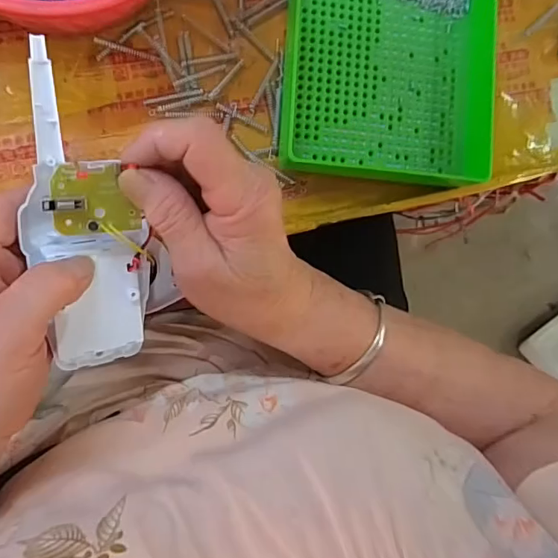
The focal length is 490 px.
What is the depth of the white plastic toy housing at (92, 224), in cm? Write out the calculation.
Edge pixels: (28, 36), (130, 357)
True size ≈ 17.1 cm
Apparent size = √((130 − 28)² + (357 − 36)²) = 337 px
Depth = focal length × true size ÷ apparent size = 490 × 17.1 ÷ 337 = 24.9 cm
